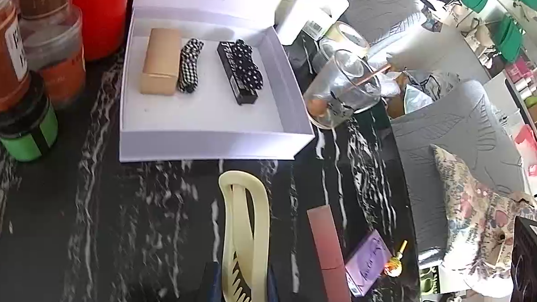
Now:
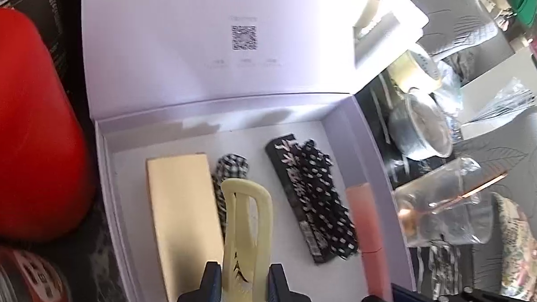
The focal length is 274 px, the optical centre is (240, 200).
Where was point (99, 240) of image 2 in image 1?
[112, 67]
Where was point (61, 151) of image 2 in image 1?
[121, 1]
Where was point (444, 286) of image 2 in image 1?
[367, 179]
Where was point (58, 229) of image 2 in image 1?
[96, 47]
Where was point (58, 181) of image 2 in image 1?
[114, 12]
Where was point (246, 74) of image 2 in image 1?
[208, 2]
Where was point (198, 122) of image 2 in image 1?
[181, 24]
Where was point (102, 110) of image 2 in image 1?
[138, 5]
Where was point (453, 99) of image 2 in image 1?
hidden
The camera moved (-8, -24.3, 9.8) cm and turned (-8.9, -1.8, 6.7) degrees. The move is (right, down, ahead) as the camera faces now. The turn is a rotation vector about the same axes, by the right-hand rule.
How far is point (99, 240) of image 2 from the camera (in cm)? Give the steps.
Same point in image 1: (112, 67)
Lens distortion: too large to triangulate
Depth ≈ 19.5 cm
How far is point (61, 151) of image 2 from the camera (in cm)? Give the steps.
Same point in image 1: (121, 1)
Lens distortion: too large to triangulate
Depth ≈ 12.0 cm
